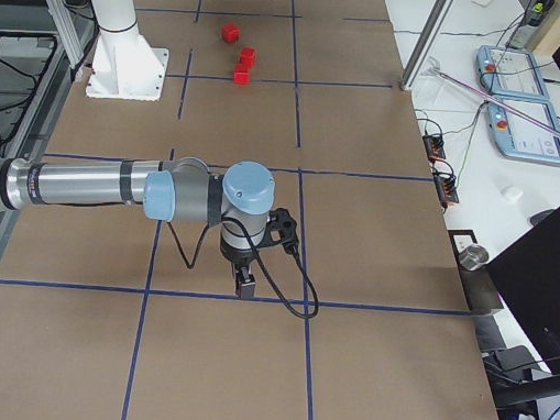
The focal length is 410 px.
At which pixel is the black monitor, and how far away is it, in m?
(534, 277), 0.861 m
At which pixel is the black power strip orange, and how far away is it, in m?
(434, 144), 1.385 m
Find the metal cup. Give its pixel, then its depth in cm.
(471, 258), 108.4 cm
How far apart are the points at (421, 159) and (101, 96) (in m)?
1.08
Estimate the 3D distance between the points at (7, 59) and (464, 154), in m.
2.61
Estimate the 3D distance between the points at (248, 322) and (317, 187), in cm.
45.0
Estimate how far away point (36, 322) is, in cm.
97.9
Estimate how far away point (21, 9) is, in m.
3.23
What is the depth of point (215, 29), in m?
1.64
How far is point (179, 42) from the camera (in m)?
1.60
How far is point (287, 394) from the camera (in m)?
0.89
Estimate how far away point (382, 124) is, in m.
1.35
